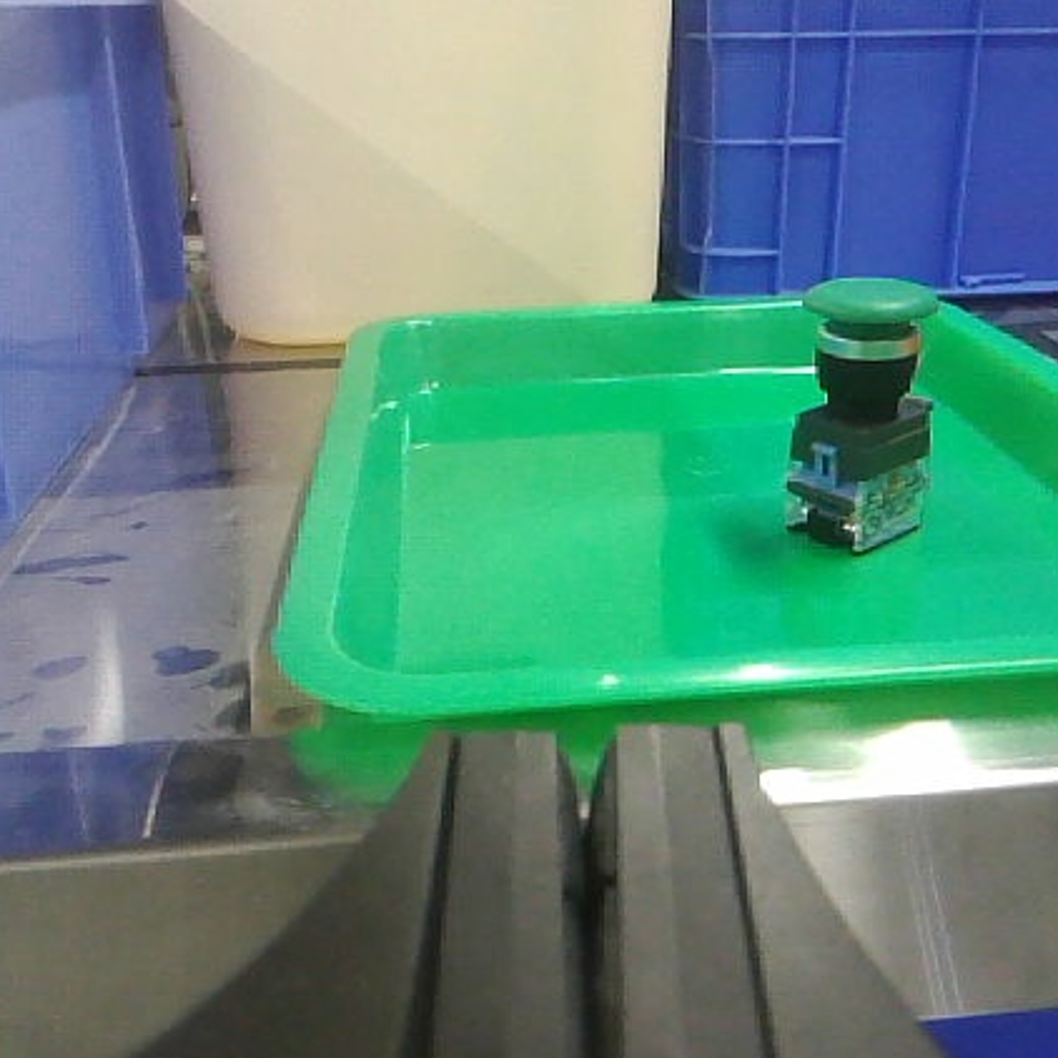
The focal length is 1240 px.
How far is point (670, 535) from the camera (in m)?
0.39
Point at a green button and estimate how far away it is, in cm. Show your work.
Position in the image: (848, 302)
Endpoints: (806, 303), (938, 303)
Span in the image = 938 - 806 = 132 px
True span ~ 3.6 cm
Distance = focal length * true span / span in the image = 1240 * 3.6 / 132 = 33.8 cm
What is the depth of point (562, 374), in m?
0.54
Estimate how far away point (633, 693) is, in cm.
24.4
